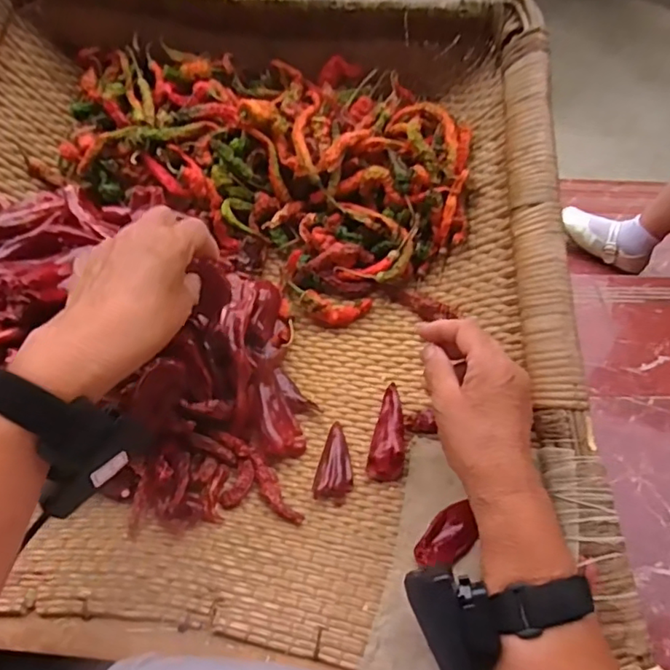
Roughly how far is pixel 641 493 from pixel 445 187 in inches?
26.43

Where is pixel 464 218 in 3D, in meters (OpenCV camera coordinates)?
(0.121, -0.109, 0.526)

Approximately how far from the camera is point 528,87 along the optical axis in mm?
519

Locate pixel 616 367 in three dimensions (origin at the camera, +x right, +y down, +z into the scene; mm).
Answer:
(527, 61, 1050)

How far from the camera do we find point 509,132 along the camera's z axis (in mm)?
524

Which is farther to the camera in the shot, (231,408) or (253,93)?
(253,93)

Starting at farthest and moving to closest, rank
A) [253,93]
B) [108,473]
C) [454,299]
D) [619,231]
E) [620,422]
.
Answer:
[619,231]
[620,422]
[253,93]
[454,299]
[108,473]

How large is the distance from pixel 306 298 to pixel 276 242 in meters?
0.078

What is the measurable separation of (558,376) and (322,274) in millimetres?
230

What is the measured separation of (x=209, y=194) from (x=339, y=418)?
246mm

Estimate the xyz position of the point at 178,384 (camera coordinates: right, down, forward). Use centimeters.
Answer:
(-11.7, 3.7, 42.0)

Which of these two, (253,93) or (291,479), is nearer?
(291,479)

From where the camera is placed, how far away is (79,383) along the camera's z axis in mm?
294

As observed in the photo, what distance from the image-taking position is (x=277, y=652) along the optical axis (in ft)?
1.187

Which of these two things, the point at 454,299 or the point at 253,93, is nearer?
the point at 454,299

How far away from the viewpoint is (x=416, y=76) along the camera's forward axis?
24.13 inches

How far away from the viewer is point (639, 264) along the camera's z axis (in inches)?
52.88

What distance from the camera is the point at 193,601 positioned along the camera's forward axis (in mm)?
376

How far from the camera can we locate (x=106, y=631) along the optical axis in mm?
362

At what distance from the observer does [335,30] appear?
22.70 inches

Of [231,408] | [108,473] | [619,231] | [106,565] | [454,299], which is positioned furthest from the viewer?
[619,231]

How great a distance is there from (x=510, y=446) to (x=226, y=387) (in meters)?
0.220
